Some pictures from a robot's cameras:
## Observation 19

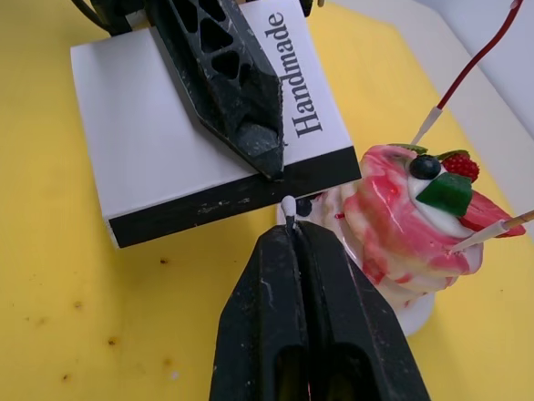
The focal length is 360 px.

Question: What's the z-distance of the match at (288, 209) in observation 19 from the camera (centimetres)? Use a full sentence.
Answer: The camera sees the match at (288, 209) in observation 19 at a depth of 10.9 centimeters.

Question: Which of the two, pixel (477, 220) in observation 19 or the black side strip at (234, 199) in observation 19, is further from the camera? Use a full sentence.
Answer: In terms of distance to the camera, between pixel (477, 220) in observation 19 and the black side strip at (234, 199) in observation 19 the larger belongs to pixel (477, 220) in observation 19.

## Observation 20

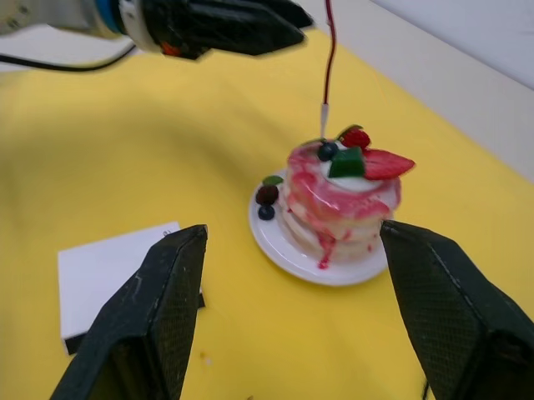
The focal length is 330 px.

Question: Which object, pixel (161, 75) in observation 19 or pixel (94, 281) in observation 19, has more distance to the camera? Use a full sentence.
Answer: Of pixel (161, 75) in observation 19 and pixel (94, 281) in observation 19, the one with the larger depth is pixel (94, 281) in observation 19.

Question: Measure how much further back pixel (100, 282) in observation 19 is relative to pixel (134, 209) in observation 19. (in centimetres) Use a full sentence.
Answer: The front-to-back separation from pixel (134, 209) in observation 19 back to pixel (100, 282) in observation 19 is 4.3 centimeters.

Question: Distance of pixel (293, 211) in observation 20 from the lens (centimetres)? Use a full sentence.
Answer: From the lens, pixel (293, 211) in observation 20 is about 23.3 centimeters away.

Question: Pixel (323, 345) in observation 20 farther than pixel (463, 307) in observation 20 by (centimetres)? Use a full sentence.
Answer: With pixel (463, 307) in observation 20 set to zero depth, pixel (323, 345) in observation 20 sits at 15.0 centimeters.

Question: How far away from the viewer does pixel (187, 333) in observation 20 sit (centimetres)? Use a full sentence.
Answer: Pixel (187, 333) in observation 20 appears at a camera distance of 8.0 centimeters.

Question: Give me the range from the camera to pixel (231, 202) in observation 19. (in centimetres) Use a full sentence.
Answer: Seen from the camera, pixel (231, 202) in observation 19 lies at a depth of 11.7 centimeters.

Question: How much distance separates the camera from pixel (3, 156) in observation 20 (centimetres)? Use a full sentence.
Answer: Pixel (3, 156) in observation 20 has a depth from the camera of 29.2 centimeters.

